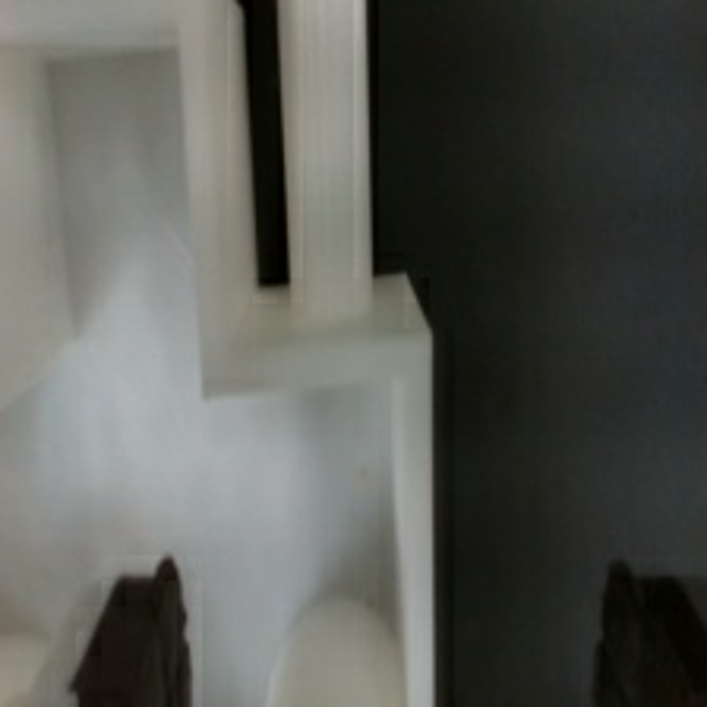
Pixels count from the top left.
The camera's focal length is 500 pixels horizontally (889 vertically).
The real-world distance between the seat at column 222, row 475 and the spot at column 342, row 629 is approximately 3 cm.
In this image, the depth of the seat at column 222, row 475 is roughly 11 cm.
The z-distance from the camera to the spot at column 547, row 310 is 11 cm.
Going straight from the spot at column 314, row 108 to the spot at column 386, row 134 covers 2 cm.
Taking depth into account, the spot at column 509, row 282 and the spot at column 213, row 392 are 6 cm apart.
The distance from the spot at column 547, row 310 to the spot at column 421, row 519 is 4 cm.
